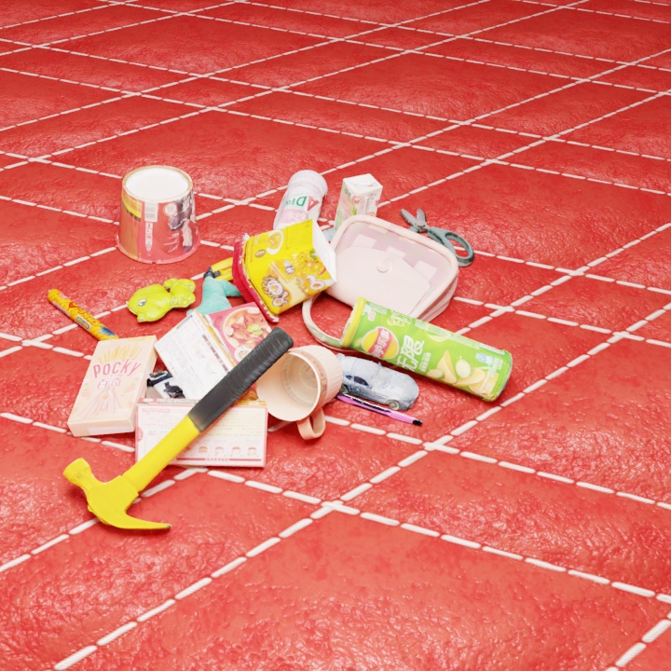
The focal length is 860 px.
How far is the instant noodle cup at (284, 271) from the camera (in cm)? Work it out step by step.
Opposite edges: (240, 292), (325, 236)
Real size ≈ 14.4 cm
Apparent size = √((325 − 240)² + (292 − 236)²) = 102 px
Distance from the camera = focal length × real size ÷ apparent size = 860 × 14.4 ÷ 102 = 121.4 cm
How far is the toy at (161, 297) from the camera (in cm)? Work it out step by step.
Opposite edges: (129, 311), (195, 287)
Real size ≈ 10.2 cm
Apparent size = √((195 − 129)² + (311 − 287)²) = 70 px
Distance from the camera = focal length × real size ÷ apparent size = 860 × 10.2 ÷ 70 = 125.3 cm
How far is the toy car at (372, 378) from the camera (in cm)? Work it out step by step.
Opposite edges: (338, 359), (418, 388)
Real size ≈ 11.4 cm
Apparent size = √((418 − 338)² + (388 − 359)²) = 85 px
Distance from the camera = focal length × real size ÷ apparent size = 860 × 11.4 ÷ 85 = 115.3 cm
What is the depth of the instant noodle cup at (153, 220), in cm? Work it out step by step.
Opposite edges: (158, 165), (158, 263)
Real size ≈ 15.4 cm
Apparent size = 263 − 165 = 98 px
Distance from the camera = focal length × real size ÷ apparent size = 860 × 15.4 ÷ 98 = 135.1 cm
